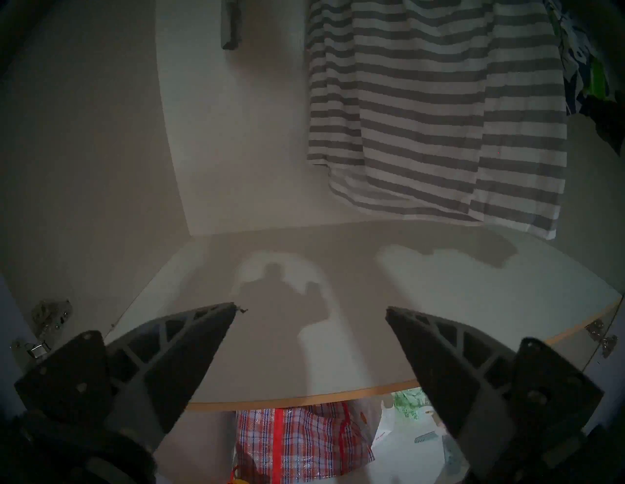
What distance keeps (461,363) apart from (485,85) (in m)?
0.400

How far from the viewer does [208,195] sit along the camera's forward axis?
0.646 metres

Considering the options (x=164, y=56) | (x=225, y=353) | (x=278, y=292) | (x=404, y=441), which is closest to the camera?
(x=225, y=353)

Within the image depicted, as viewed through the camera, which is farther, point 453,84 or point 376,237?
point 376,237

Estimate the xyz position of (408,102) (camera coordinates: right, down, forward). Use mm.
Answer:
(150, -215, 344)

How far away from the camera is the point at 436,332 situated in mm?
79

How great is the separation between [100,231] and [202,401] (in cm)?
30.1

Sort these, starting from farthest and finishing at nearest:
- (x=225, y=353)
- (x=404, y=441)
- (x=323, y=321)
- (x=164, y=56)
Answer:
(x=404, y=441) > (x=164, y=56) > (x=323, y=321) > (x=225, y=353)

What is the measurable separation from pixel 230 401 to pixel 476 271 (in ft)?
1.557

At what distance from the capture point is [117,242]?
371 millimetres

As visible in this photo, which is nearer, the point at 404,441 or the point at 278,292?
the point at 278,292

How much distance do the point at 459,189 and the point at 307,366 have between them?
0.339m

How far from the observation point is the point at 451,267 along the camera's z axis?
46.0 centimetres

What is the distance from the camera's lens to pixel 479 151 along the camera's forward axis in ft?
1.067

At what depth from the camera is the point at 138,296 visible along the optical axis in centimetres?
41.7

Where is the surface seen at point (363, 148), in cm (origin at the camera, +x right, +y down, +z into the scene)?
(8.6, -15.0, 37.8)

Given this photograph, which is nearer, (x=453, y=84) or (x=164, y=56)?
(x=453, y=84)

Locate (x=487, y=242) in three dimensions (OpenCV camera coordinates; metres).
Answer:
(0.444, 0.003, 0.555)

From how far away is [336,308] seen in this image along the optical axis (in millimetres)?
371

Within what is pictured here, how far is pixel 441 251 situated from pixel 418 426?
781 mm

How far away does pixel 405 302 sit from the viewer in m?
0.373

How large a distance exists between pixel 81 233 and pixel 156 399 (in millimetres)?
369

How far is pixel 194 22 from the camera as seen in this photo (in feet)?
1.508
